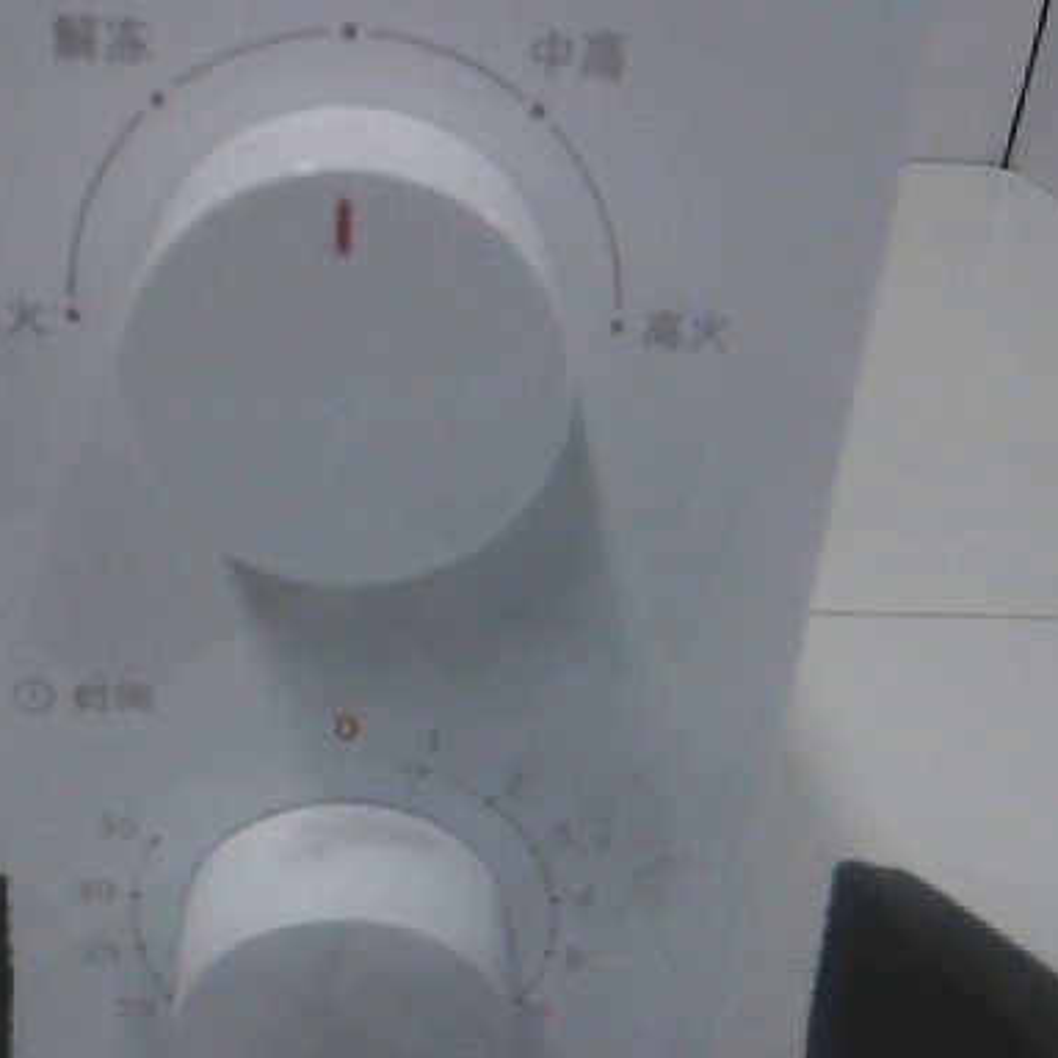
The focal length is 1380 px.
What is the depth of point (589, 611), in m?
0.138
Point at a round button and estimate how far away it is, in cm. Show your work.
Position in the image: (346, 374)
Endpoints: (282, 116), (397, 577)
Size in pixels = √((397 - 282)² + (577 - 116)²) = 475 px
Actual size ≈ 3.8 cm
Distance = focal length × actual size / size in pixels = 1380 × 3.8 / 475 = 11.0 cm
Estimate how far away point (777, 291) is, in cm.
12.2
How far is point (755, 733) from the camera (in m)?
0.146
